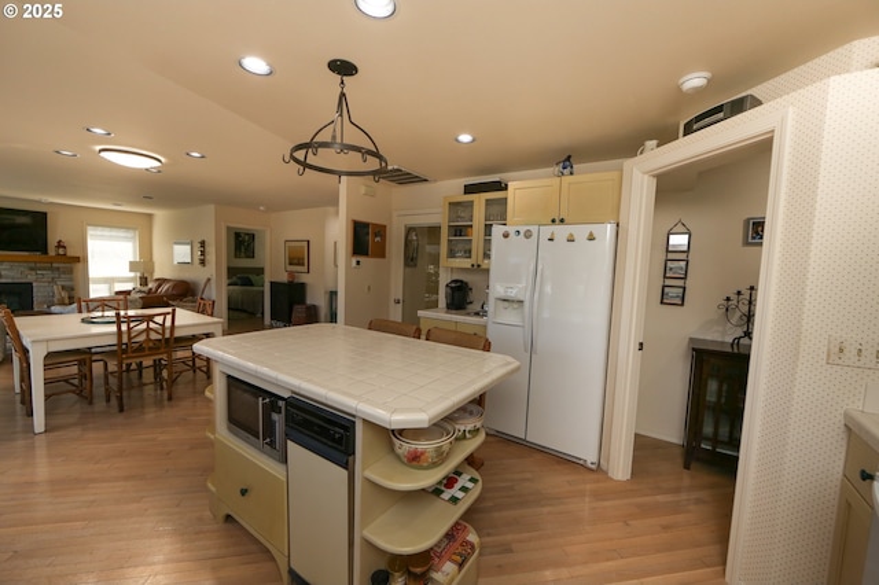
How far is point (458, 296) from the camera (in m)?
3.65
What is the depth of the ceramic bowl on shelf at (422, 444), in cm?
125.7
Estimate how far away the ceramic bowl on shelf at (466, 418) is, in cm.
152.3
